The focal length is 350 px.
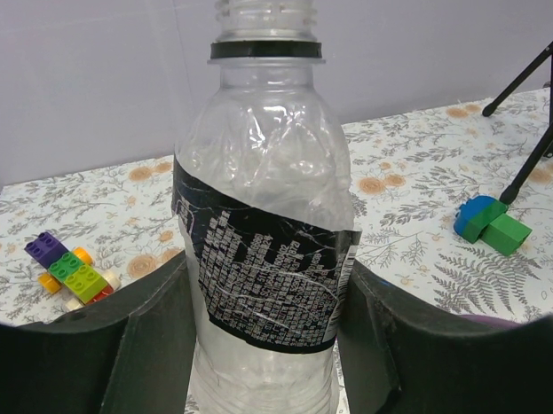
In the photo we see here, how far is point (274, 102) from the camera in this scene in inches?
3.62

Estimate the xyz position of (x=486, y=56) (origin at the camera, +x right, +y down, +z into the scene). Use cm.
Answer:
(41.3, -29.6, 68.6)

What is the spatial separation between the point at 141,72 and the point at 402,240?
0.462m

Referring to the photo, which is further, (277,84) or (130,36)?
(130,36)

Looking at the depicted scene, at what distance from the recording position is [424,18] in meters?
0.599

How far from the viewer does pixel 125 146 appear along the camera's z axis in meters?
0.611

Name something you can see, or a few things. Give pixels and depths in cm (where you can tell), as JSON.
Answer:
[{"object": "blue-and-green block", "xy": [492, 224], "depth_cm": 44.4}, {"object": "leaf-patterned table", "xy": [411, 253], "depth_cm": 45.6}, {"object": "uncapped clear bottle", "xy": [264, 164]}]

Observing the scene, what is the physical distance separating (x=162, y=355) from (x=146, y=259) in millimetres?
407

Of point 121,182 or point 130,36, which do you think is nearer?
point 130,36

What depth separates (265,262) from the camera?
0.305 ft

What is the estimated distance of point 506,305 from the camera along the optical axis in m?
0.398

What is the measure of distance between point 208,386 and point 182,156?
3.13 inches

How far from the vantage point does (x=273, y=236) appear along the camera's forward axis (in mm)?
90

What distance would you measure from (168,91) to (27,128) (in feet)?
0.758

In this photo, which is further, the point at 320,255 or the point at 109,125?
the point at 109,125

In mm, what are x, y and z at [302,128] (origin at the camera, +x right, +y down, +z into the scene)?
(7, -20, 92)

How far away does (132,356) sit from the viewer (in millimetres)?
70

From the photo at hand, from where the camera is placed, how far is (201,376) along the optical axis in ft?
0.393
